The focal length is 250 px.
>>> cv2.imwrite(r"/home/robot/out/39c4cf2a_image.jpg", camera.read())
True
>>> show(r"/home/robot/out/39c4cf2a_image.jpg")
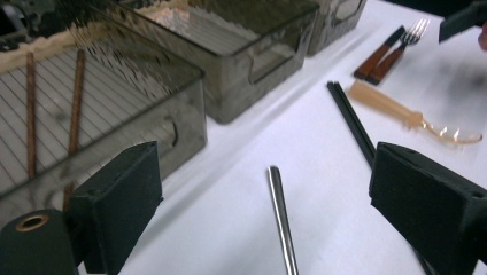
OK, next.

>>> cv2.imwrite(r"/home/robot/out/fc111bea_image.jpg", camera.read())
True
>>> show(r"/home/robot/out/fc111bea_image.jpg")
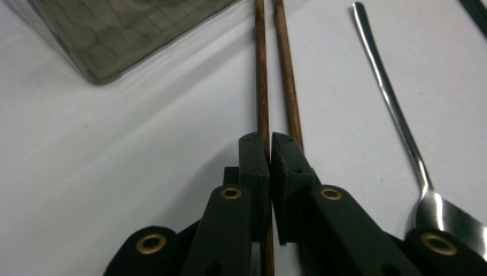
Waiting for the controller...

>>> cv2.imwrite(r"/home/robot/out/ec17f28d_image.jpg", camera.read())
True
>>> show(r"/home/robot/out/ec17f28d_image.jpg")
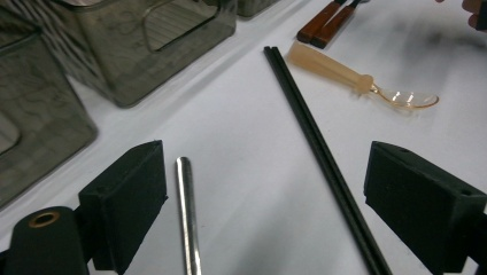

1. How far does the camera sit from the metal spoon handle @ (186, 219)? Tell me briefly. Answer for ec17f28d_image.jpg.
14.3 cm.
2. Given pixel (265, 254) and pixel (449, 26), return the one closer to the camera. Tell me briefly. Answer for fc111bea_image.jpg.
Pixel (265, 254).
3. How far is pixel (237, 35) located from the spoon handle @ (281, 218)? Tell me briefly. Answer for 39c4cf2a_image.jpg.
27.7 cm
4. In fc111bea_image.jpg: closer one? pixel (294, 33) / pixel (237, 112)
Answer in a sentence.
That would be pixel (237, 112).
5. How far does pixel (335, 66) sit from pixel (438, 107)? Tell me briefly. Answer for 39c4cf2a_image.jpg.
12.7 cm or so.
